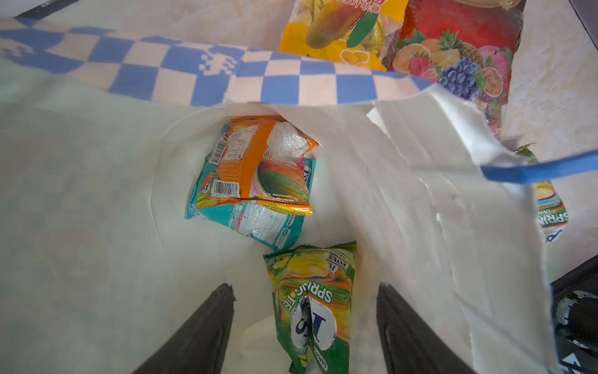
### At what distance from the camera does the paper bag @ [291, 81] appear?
69 millimetres

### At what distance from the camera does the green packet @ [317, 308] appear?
210 millimetres

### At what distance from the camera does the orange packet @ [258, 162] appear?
224 millimetres

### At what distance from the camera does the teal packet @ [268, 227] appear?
299 millimetres

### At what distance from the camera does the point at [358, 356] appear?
202 millimetres

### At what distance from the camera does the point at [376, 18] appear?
257 millimetres

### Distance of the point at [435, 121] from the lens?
70 millimetres

